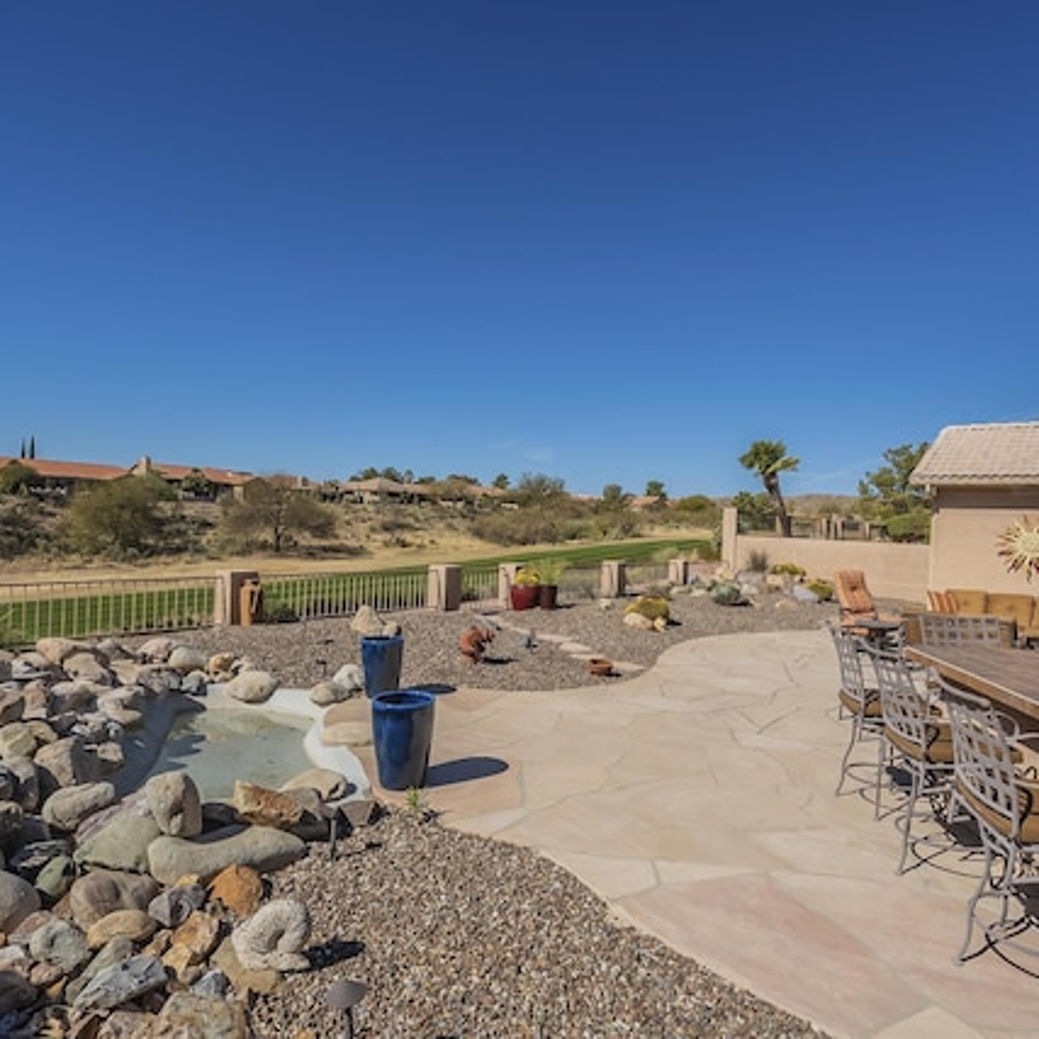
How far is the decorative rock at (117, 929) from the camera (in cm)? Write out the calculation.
Edges: (85, 931), (158, 923)
Physical size ≈ 34.1 cm
Size in the image = √((158 - 85)² + (931 - 923)²) = 73 px
Focal length ≈ 680 px
Depth = focal length × physical size / size in the image = 680 × 34.1 / 73 = 317.6 cm
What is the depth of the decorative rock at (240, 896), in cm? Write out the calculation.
Edges: (218, 873), (259, 906)
Physical size ≈ 27.4 cm
Size in the image = √((259 - 218)² + (906 - 873)²) = 53 px
Depth = focal length × physical size / size in the image = 680 × 27.4 / 53 = 351.5 cm
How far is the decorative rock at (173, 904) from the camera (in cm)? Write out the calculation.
Edges: (155, 920), (201, 882)
Physical size ≈ 29.6 cm
Size in the image = √((201 - 155)² + (920 - 882)²) = 60 px
Depth = focal length × physical size / size in the image = 680 × 29.6 / 60 = 335.5 cm
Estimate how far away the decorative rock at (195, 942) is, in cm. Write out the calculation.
Edges: (215, 914), (172, 970)
Physical size ≈ 31.6 cm
Size in the image = √((215 - 172)² + (970 - 914)²) = 71 px
Depth = focal length × physical size / size in the image = 680 × 31.6 / 71 = 302.6 cm
